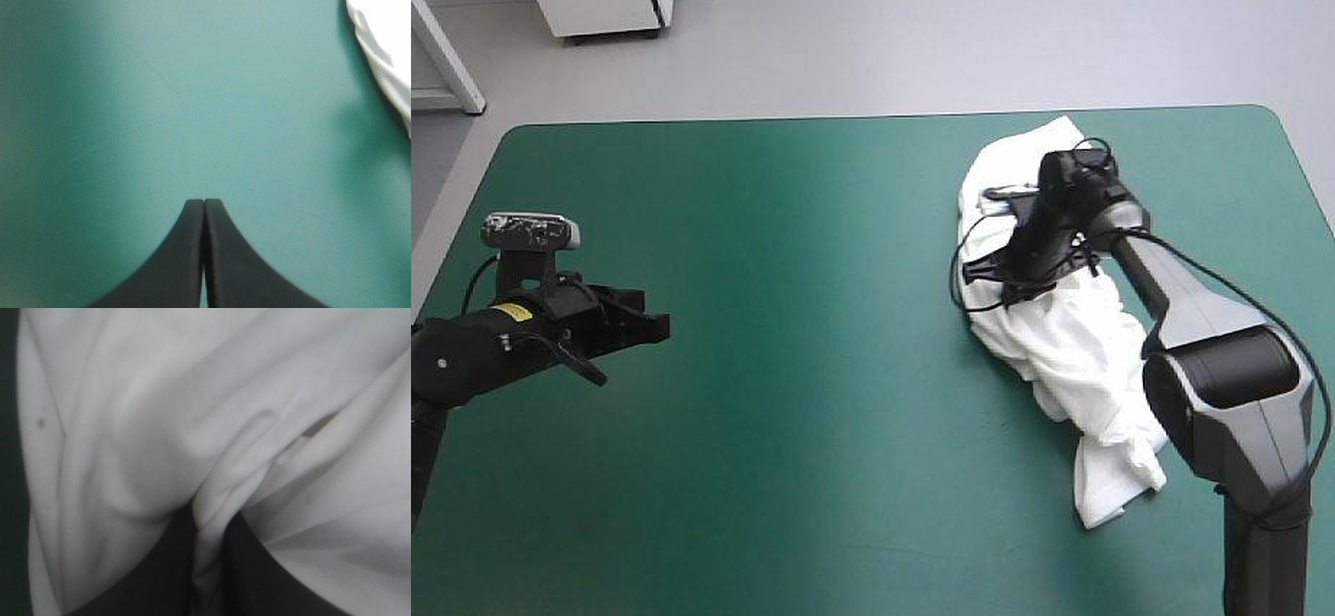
The lateral move that lines the hand up with the T-shirt at 388,58 is 26.3 cm right.
The approach-axis offset between the TCP and the T-shirt at 388,58 is 35.9 cm.
Aiming the end effector at the T-shirt at 388,58 requires, in the camera image, a move up.
